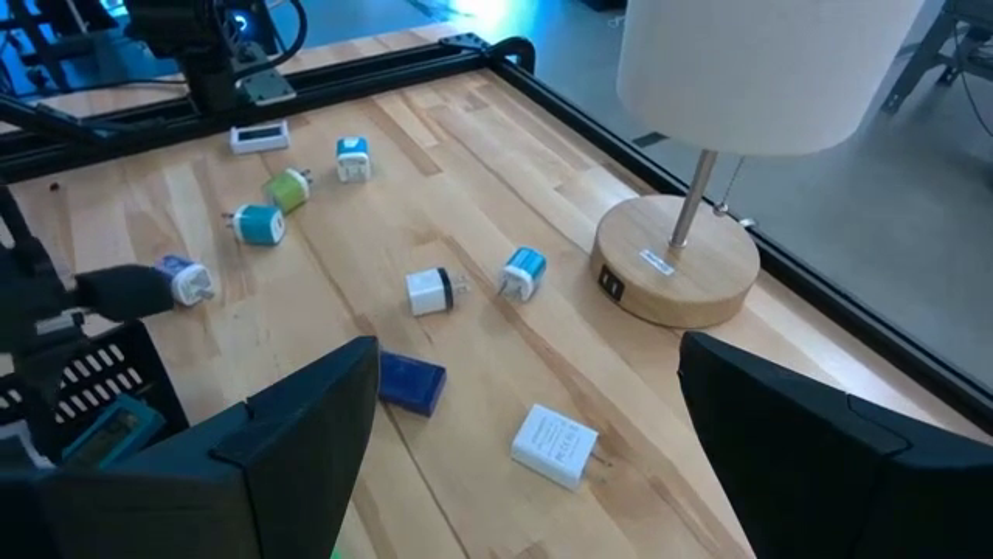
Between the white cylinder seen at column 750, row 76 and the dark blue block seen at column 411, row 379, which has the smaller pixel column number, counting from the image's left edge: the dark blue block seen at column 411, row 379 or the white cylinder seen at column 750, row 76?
The dark blue block.
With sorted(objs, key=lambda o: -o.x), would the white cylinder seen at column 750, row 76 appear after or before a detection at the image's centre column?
Before.
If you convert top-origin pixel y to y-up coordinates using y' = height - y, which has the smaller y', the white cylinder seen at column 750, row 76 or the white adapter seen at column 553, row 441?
The white adapter.
